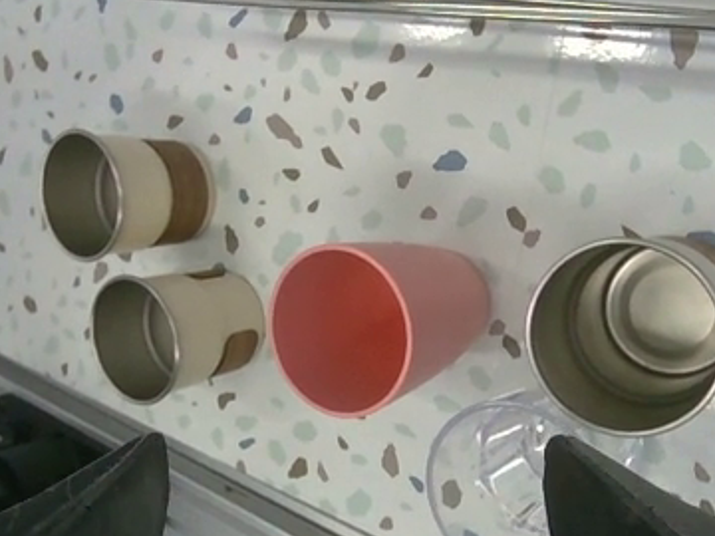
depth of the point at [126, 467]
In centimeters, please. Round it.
12
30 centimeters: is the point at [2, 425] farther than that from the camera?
yes
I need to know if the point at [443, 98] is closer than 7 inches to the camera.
no
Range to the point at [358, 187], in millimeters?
459
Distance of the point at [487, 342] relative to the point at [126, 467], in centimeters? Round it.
32
